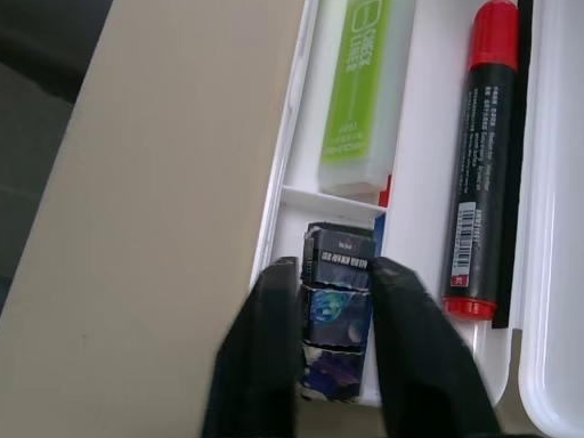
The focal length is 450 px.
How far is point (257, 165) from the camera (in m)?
0.158
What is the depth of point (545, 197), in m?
0.158
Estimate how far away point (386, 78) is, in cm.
15.1
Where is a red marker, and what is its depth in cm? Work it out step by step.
Position in the image: (476, 238)
Opposite edges: (459, 156), (505, 161)
Apparent size = √((505 − 459)² + (161 − 156)²) = 46 px
Physical size ≈ 1.6 cm
Distance from the camera = focal length × physical size ÷ apparent size = 450 × 1.6 ÷ 46 = 15.7 cm
